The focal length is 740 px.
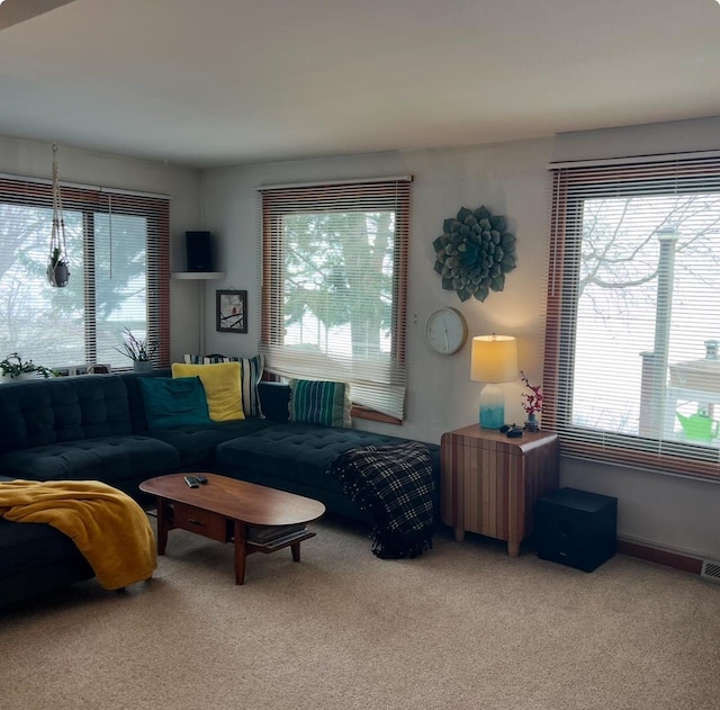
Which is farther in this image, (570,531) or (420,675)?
(570,531)

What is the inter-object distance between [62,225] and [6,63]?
7.46 ft

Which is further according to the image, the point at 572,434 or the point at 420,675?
the point at 572,434

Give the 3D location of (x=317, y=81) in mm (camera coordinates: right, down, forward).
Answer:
(-190, -1231, 3314)

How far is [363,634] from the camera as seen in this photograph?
3.19 meters

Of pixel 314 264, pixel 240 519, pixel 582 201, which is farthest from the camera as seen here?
pixel 314 264

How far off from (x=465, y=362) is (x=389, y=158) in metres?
1.55

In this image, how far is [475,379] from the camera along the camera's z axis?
4.44 meters

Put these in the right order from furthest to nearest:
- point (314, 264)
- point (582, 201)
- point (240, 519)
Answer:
point (314, 264), point (582, 201), point (240, 519)

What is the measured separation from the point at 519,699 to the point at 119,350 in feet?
13.9

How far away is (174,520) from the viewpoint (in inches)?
156

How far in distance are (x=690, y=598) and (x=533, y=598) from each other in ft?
2.57

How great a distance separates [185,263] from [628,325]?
3772mm

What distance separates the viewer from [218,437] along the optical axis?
16.9 feet

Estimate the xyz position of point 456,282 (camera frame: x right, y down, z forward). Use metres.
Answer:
(0.63, -0.47, 4.84)

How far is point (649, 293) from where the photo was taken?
161 inches

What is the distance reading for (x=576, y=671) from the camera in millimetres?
2914

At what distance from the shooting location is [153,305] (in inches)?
239

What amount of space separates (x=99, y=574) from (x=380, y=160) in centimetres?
330

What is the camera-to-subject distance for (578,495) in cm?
421

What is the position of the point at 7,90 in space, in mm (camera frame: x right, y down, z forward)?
(-1753, -1314, 3660)

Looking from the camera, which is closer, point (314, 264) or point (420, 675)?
point (420, 675)

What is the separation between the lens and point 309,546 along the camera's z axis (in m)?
4.25
